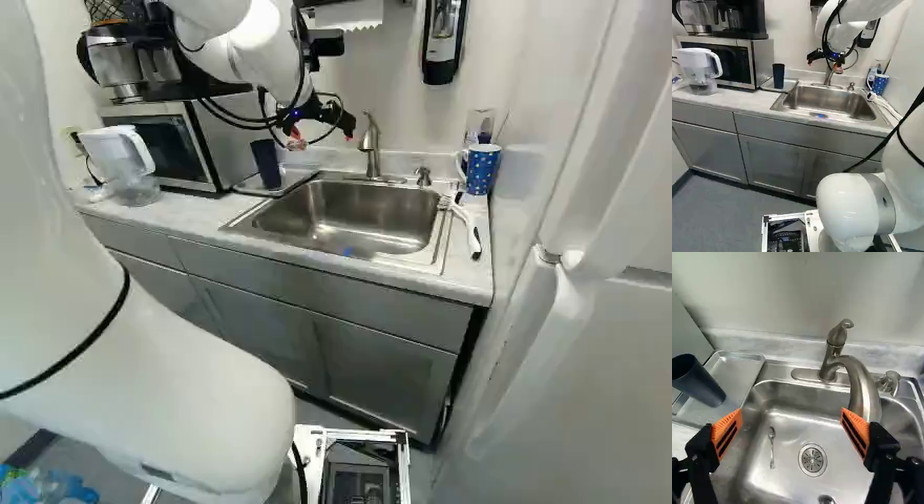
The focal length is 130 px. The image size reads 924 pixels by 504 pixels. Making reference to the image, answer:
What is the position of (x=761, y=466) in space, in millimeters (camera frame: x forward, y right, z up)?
(472, -146, -353)

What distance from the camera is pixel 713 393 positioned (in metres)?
0.363

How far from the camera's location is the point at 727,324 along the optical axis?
1.601 feet

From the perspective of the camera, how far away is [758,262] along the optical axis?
0.321 meters

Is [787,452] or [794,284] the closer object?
[794,284]

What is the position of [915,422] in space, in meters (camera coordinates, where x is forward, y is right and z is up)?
(0.376, 0.346, -0.133)

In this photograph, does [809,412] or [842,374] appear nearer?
[842,374]

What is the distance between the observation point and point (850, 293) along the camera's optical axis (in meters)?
0.348

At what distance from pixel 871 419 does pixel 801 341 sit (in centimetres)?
34.5

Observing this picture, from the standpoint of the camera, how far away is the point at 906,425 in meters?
0.397

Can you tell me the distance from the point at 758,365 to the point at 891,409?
0.504m

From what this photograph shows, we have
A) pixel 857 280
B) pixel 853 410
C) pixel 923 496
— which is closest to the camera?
pixel 923 496

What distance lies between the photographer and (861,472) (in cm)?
46.5

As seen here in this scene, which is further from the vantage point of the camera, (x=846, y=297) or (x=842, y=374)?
(x=842, y=374)

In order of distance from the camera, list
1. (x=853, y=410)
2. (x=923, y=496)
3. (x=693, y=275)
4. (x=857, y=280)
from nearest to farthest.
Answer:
(x=923, y=496) < (x=853, y=410) < (x=857, y=280) < (x=693, y=275)

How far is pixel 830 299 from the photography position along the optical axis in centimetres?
36.6

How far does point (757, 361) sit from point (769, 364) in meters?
0.052

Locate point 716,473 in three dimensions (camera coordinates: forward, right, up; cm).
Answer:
(34.1, -24.3, -28.4)

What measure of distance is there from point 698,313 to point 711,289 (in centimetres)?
13.7

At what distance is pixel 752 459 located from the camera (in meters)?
0.476

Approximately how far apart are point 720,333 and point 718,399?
284mm

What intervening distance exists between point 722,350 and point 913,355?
0.717 metres

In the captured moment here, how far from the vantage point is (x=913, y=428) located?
0.378m
